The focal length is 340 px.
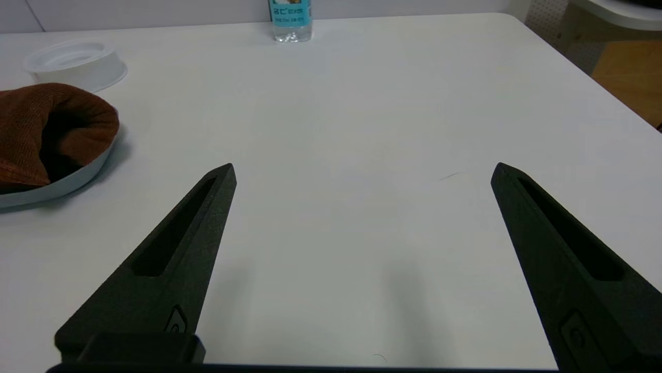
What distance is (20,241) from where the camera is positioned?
9.38 inches

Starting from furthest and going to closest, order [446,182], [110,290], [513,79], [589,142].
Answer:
[513,79] → [589,142] → [446,182] → [110,290]

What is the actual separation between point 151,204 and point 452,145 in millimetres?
255

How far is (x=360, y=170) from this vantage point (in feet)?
0.916

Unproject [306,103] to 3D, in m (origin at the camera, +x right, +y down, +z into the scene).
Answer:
(-0.029, -0.092, 0.363)

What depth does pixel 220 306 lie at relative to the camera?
0.195 meters

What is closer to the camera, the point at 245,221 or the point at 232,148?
the point at 245,221

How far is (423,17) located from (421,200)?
42.4 cm

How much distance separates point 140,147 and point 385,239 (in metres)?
0.248

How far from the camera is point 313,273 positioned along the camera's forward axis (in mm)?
209

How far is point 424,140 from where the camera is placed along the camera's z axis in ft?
0.999

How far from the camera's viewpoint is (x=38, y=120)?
0.230m

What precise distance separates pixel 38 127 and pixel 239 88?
0.205 m

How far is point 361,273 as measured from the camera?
0.208 meters

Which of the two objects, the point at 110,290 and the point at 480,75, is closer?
the point at 110,290

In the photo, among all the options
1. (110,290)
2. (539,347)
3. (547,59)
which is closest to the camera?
(110,290)

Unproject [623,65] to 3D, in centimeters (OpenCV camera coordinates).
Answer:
(53.3, -22.7, 61.1)

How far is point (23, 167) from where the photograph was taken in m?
0.222

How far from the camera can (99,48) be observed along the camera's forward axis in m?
0.441

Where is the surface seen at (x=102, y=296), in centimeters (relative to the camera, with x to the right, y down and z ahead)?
(-4.6, 2.2, 6.7)

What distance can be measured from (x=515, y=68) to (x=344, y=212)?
0.313 meters

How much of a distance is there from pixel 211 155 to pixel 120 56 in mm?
324

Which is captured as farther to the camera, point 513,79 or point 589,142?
point 513,79
